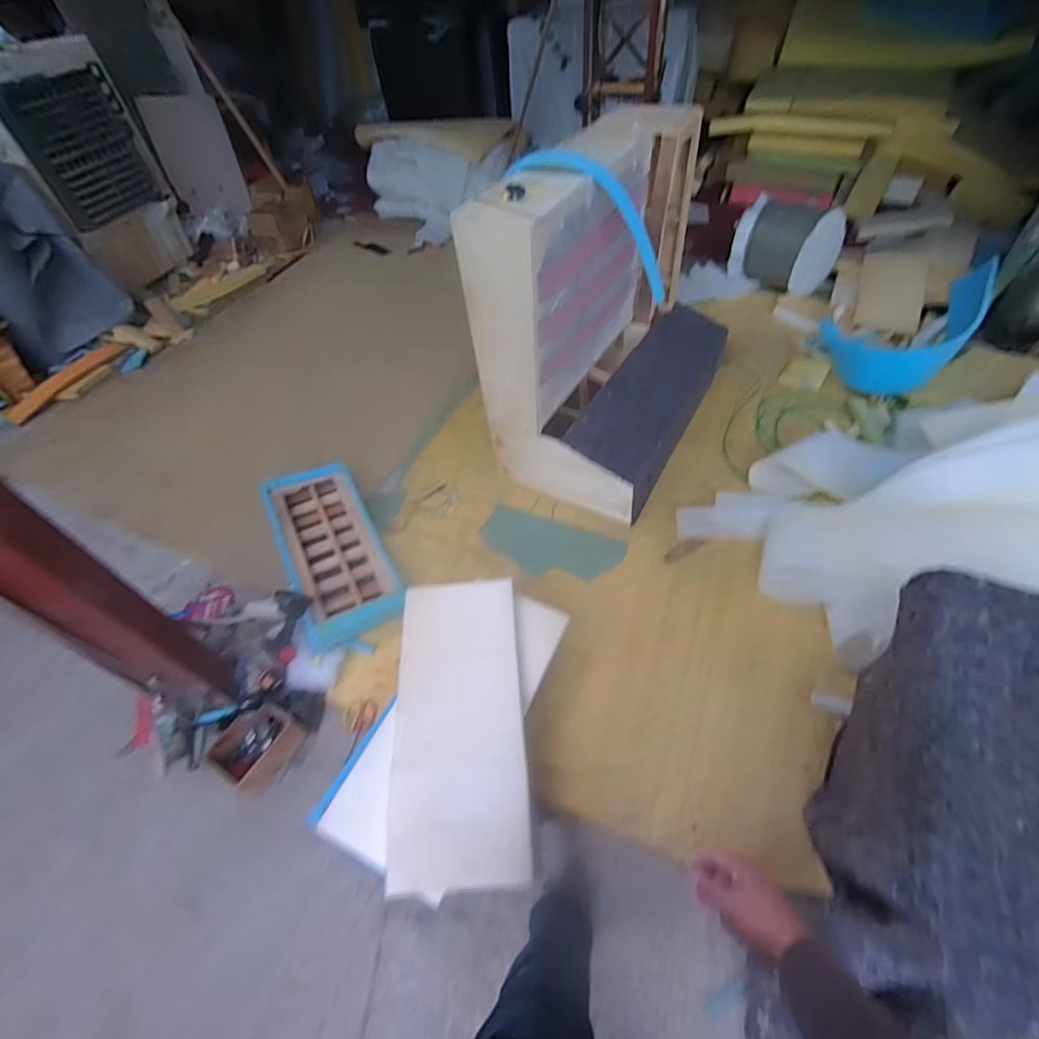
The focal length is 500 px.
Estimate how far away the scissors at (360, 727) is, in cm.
153.3
